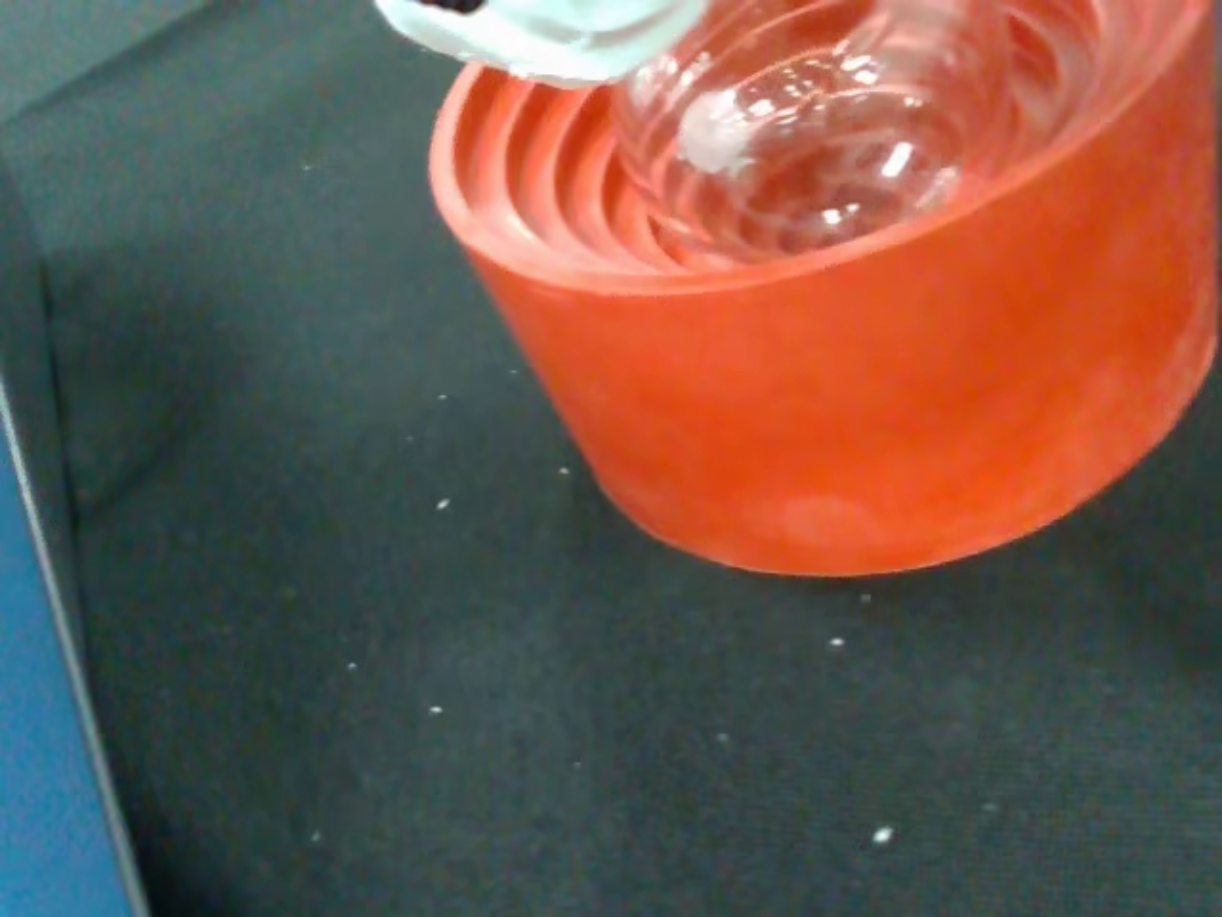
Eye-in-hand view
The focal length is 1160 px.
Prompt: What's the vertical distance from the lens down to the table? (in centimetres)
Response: approx. 12.0 centimeters

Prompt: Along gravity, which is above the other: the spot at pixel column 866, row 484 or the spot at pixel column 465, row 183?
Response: the spot at pixel column 465, row 183

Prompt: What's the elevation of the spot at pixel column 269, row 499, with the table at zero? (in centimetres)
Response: approx. 0.0 centimeters

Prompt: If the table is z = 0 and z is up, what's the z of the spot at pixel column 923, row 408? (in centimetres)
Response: approx. 2.7 centimeters

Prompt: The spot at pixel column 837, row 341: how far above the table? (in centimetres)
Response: approx. 3.9 centimeters

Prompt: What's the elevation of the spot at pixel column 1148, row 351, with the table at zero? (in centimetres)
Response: approx. 1.7 centimeters

